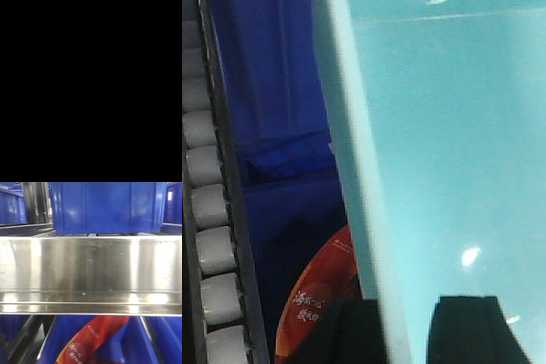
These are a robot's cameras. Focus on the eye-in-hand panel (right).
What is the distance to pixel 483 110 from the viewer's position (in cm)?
22.3

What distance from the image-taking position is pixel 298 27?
0.37 meters

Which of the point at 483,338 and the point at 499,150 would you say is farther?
the point at 499,150

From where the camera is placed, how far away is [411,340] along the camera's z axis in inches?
7.67

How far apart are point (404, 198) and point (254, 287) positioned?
19.7 cm

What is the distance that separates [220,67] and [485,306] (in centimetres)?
37.3

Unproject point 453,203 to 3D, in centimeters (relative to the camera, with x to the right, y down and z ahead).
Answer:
(3.5, 0.8, 21.2)

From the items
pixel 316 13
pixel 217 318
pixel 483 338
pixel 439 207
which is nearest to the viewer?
pixel 483 338

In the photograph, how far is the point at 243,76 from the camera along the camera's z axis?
0.41 m

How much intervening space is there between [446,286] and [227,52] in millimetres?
266

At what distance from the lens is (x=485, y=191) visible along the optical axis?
0.21 meters

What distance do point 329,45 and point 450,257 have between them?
0.340ft

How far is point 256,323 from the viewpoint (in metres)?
0.36

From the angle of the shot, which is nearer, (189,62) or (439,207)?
(439,207)

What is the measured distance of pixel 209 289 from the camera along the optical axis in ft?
1.23

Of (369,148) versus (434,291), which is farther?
(434,291)

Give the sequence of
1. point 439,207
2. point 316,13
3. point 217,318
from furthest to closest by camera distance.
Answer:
point 217,318, point 439,207, point 316,13

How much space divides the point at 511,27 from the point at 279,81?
22.5 cm

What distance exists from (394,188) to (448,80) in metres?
0.05

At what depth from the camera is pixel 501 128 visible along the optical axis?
8.71 inches

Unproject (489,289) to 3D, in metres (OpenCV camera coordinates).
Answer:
(0.047, 0.041, 0.203)

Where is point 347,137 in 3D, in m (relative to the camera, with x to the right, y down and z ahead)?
(-0.004, -0.010, 0.124)

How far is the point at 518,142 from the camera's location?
0.22m
